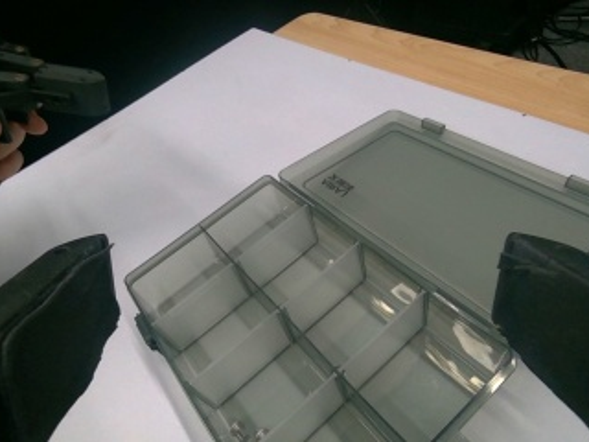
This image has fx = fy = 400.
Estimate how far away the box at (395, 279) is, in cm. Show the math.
Real size ≈ 28.1 cm
Edges: (204, 418), (545, 171)
Apparent size = sqrt((545 - 204)^2 + (418 - 171)^2) = 421 px
Depth = focal length * real size / apparent size = 400 * 28.1 / 421 = 26.7 cm
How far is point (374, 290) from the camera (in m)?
0.263
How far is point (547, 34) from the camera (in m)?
1.434
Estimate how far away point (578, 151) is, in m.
0.289
